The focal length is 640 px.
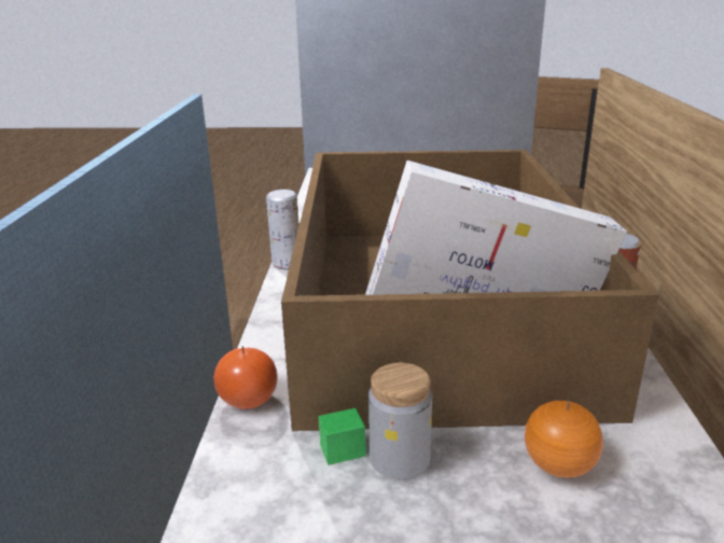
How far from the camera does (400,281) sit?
30.45 inches

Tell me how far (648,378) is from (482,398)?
254mm

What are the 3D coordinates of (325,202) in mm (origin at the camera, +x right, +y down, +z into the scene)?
(-70, -135, 1241)

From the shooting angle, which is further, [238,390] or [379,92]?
[379,92]

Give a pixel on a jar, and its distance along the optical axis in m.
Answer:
[400, 420], 0.629 m

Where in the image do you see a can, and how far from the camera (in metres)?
(282, 225), 1.102 metres

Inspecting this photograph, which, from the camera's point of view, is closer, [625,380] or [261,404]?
[625,380]

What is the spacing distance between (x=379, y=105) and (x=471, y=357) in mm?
1077

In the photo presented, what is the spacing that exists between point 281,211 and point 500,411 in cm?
53.4

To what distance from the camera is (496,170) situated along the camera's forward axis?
1.22 m

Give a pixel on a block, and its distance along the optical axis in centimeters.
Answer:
(342,436), 67.9 centimeters

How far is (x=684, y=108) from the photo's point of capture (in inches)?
44.88

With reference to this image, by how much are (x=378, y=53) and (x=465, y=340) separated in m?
1.09

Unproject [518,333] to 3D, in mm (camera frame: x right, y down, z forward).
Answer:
(170, 67, 688)

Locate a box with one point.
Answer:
[487, 239]

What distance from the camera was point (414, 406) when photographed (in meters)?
0.63

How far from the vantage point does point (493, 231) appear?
75.0 centimetres

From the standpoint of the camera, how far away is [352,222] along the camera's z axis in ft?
4.13

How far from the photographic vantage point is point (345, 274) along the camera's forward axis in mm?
1115

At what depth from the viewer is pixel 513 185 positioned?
1.23m

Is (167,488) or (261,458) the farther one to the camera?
(167,488)
